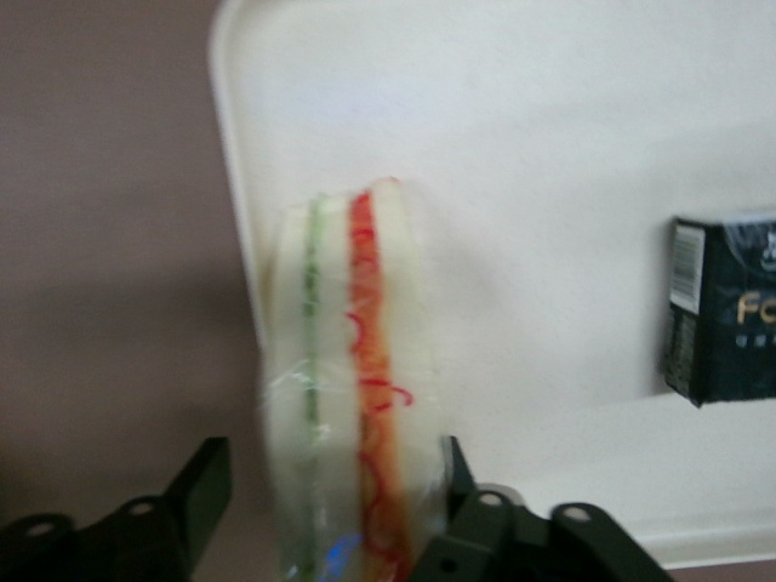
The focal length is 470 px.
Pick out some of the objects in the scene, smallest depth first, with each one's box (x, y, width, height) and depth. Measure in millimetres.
1. wrapped sandwich: [261, 178, 184, 404], 130 mm
2. black box: [664, 212, 112, 194], 177 mm
3. white plastic tray: [211, 0, 565, 566], 187 mm

